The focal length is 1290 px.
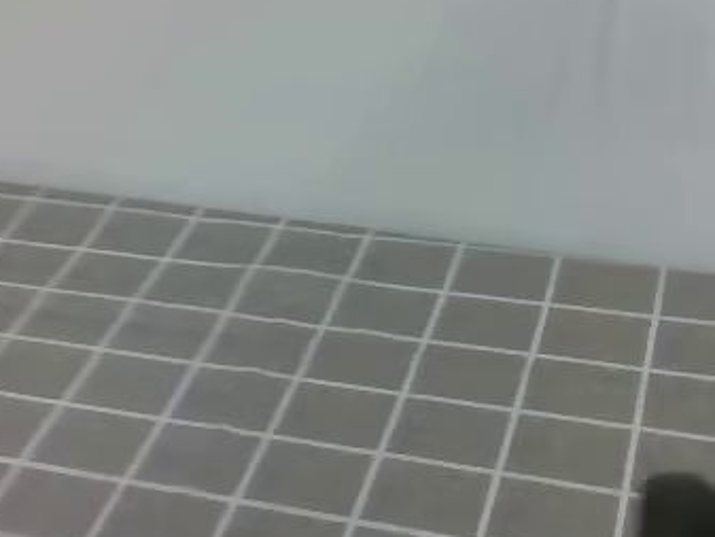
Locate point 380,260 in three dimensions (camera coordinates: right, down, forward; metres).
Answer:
(0.011, -0.004, 0.635)

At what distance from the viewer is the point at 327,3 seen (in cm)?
59.8

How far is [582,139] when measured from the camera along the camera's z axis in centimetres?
59.8

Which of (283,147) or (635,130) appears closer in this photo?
(635,130)

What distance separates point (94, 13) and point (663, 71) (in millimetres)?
275

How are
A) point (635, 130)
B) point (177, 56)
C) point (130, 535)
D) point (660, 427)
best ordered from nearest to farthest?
point (130, 535) → point (660, 427) → point (635, 130) → point (177, 56)

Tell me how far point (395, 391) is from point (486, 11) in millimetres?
172

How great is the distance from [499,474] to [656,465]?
0.060 m

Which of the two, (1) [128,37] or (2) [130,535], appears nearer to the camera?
(2) [130,535]

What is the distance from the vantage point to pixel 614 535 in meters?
0.474

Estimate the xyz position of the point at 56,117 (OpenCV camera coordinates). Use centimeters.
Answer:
(-16.2, -8.1, 68.7)

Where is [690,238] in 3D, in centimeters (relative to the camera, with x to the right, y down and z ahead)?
(15.3, -1.4, 60.9)

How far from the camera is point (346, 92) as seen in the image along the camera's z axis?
2.040ft

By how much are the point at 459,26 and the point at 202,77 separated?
0.449ft

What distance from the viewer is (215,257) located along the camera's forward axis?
64.5 cm

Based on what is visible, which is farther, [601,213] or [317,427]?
[601,213]

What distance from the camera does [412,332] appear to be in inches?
23.01

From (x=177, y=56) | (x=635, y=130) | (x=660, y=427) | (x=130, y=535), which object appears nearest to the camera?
(x=130, y=535)

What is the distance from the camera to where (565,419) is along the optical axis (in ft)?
1.739

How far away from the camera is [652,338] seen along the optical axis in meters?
0.572

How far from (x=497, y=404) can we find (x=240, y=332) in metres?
0.126

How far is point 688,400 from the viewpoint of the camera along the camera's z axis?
21.09 inches

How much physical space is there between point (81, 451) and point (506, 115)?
24.5 centimetres
